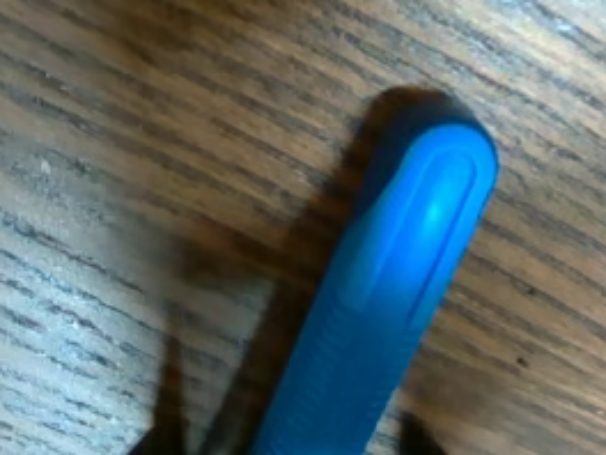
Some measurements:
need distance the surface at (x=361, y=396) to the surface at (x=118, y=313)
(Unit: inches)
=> 1.2 inches
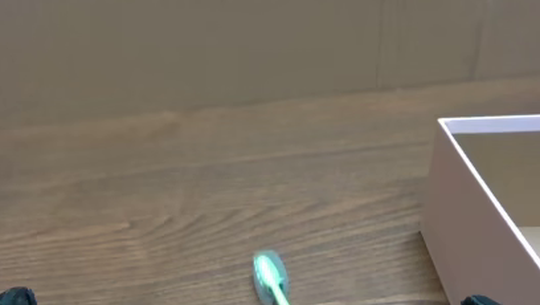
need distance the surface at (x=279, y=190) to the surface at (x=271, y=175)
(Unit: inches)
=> 1.1 inches
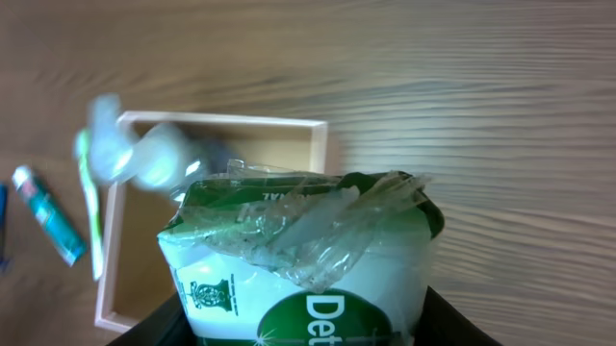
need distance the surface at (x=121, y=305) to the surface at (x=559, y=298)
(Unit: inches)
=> 15.6 inches
